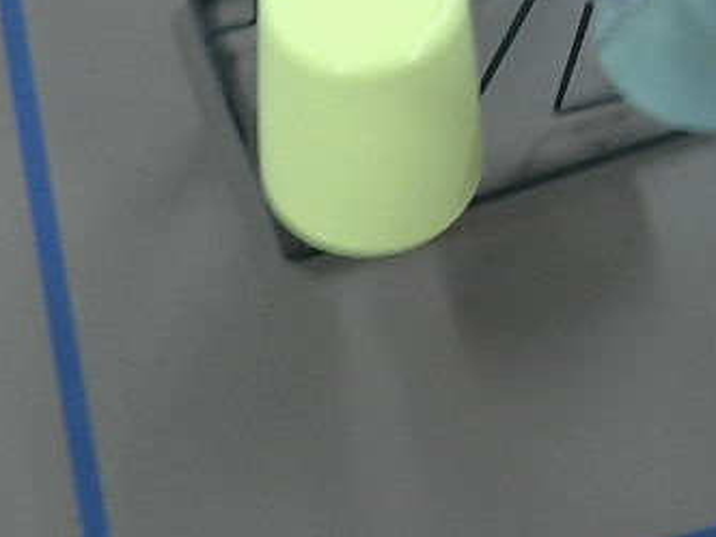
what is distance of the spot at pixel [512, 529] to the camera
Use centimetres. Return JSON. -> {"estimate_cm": 39}
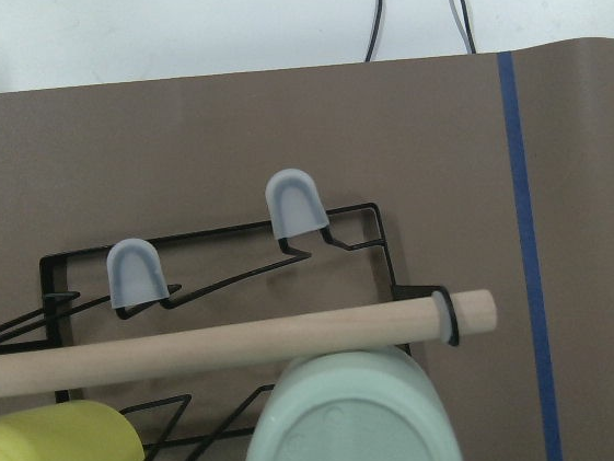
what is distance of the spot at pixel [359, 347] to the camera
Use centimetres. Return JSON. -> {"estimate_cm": 17}
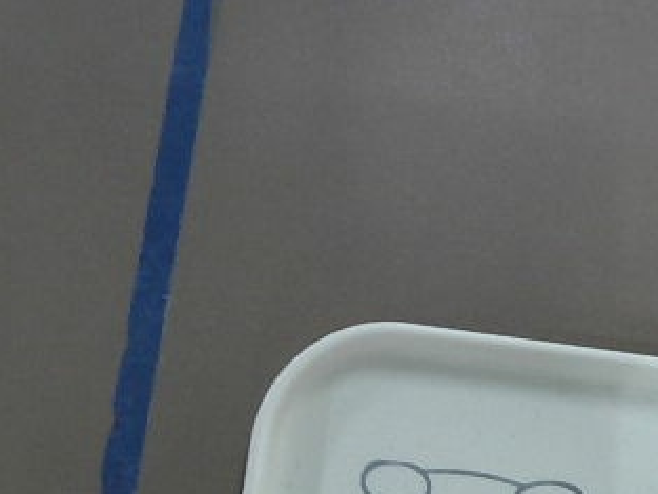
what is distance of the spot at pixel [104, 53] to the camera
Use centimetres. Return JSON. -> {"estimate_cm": 28}
